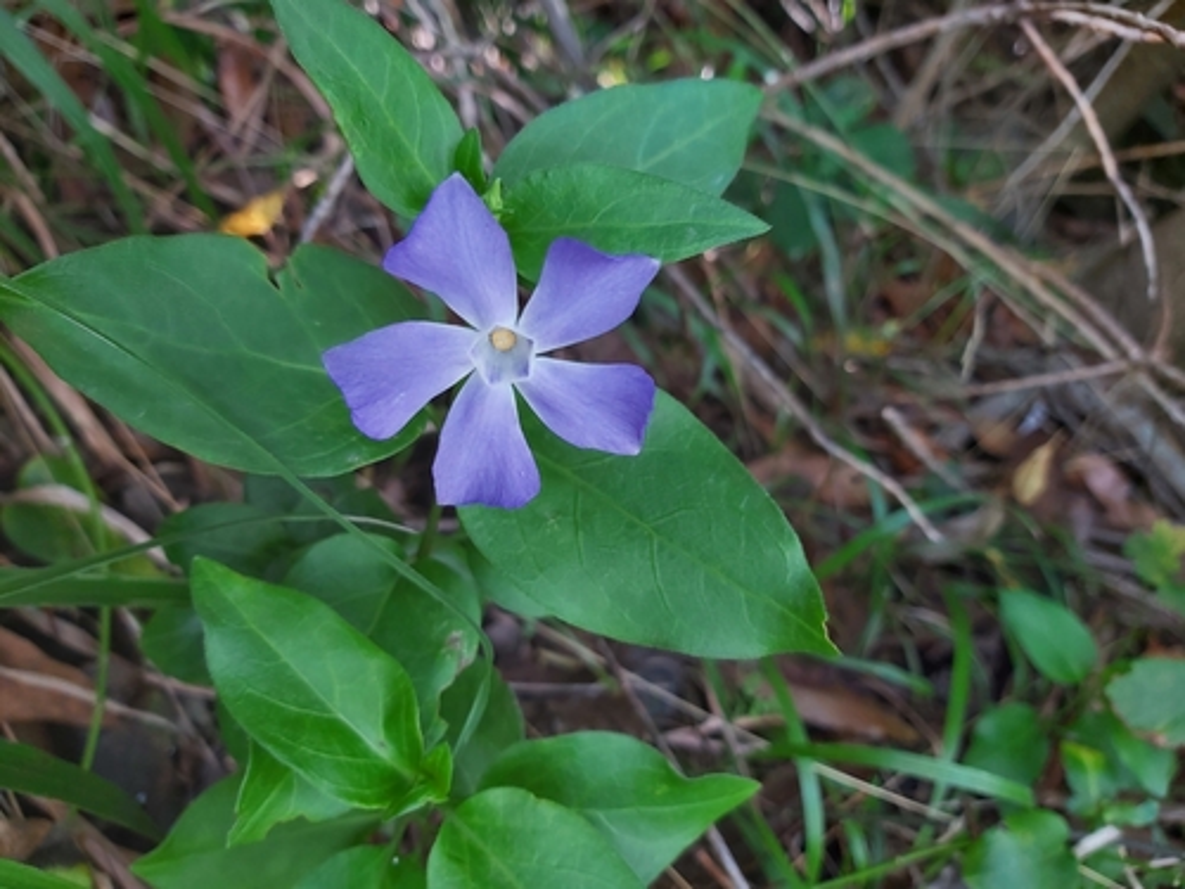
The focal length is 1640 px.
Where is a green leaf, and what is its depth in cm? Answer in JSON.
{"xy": [660, 546], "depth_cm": 22.3}
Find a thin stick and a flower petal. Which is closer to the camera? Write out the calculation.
Thin stick: at (1103, 152), depth ≈ 29.4 cm
Flower petal: at (460, 257), depth ≈ 21.4 cm
Compare the depths: 21.4 < 29.4
Answer: flower petal
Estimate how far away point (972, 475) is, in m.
0.374
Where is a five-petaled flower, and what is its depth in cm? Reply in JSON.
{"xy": [498, 352], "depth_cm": 23.1}
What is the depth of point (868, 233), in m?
0.378
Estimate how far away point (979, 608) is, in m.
0.356
